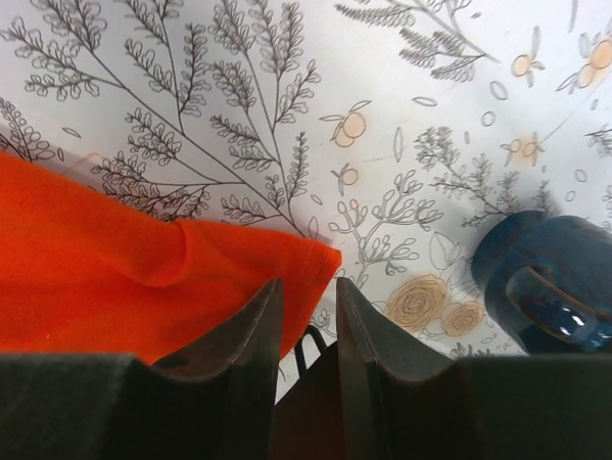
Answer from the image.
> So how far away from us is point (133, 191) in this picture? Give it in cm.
13.5 centimetres
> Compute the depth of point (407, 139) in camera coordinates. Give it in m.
0.157 metres
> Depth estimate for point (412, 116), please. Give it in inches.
6.0 inches
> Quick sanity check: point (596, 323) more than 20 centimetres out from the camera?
no
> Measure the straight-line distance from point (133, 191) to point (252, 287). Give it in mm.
57 millimetres
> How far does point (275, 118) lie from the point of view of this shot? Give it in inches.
5.4 inches
